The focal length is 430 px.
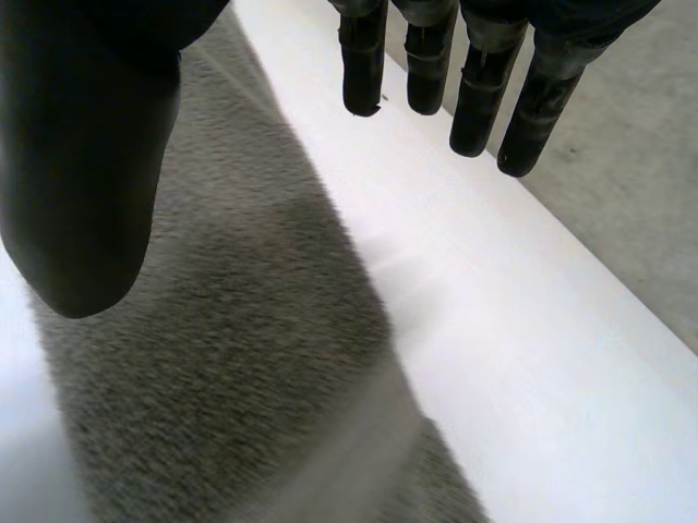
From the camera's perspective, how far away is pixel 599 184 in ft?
1.86

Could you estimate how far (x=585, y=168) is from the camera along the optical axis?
574 mm

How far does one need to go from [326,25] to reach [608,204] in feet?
1.59

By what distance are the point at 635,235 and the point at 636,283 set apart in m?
0.07

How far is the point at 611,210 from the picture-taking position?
566 millimetres

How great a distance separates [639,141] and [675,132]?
36mm

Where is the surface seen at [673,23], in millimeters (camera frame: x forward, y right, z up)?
(489, 376, 269)

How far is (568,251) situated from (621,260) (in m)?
0.09

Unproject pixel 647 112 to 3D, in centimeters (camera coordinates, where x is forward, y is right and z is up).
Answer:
(52.1, 37.0, 17.8)

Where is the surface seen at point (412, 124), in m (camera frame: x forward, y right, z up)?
(0.576, 0.091, 0.179)

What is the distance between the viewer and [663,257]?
54.2 centimetres

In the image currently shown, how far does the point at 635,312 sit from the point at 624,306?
1.8cm

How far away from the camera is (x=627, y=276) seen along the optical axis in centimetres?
57.1

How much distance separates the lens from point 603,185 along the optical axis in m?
0.57

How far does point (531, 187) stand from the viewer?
621 mm

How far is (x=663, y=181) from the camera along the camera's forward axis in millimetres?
526

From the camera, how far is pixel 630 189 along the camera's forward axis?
549 mm
